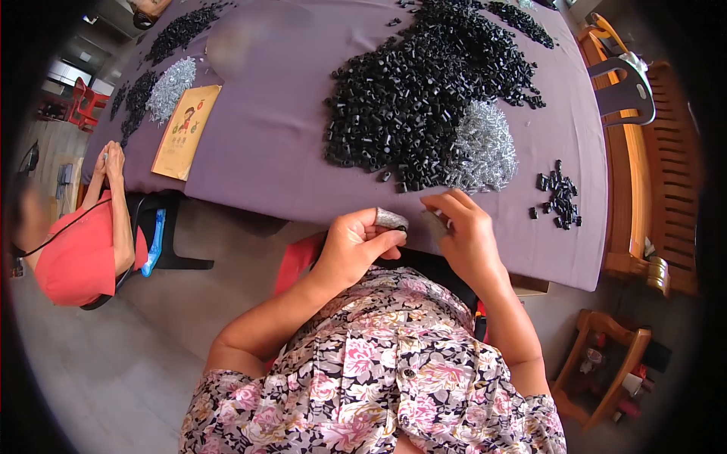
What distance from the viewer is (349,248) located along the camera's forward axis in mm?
260

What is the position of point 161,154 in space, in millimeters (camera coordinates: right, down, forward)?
(-446, -192, 348)

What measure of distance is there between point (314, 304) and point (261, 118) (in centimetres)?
30.4

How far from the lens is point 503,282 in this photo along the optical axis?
0.249 m

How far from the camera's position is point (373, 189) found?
1.082ft

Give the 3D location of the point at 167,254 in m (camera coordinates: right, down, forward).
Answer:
(-0.693, 0.050, 0.616)

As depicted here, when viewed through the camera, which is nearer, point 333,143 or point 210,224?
point 333,143

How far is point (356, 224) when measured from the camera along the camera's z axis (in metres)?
0.269

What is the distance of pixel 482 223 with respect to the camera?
0.232 meters

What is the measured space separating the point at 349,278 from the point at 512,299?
21.4cm

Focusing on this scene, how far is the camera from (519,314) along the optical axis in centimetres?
25.2

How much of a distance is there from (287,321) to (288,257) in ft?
0.433

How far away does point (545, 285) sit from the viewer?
26.11 inches

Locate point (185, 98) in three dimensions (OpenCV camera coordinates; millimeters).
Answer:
(-395, -319, 336)

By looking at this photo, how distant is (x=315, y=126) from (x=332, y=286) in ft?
0.785

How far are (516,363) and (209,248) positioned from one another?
3.747 feet

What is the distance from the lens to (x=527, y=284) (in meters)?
0.674

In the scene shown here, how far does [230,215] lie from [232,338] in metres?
0.756

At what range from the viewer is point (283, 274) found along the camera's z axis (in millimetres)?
375
